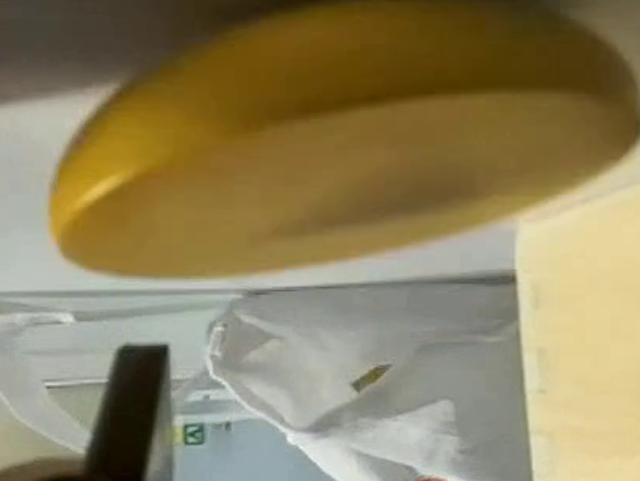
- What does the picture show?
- A blurry close-up of a rounded yellow object at the top, with crumpled white bag-like material, a dark bar and a pale beige panel below it.
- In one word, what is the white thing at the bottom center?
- Bag
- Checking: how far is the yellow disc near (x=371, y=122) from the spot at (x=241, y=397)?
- about 0.252 m
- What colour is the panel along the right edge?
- Pale yellow-beige
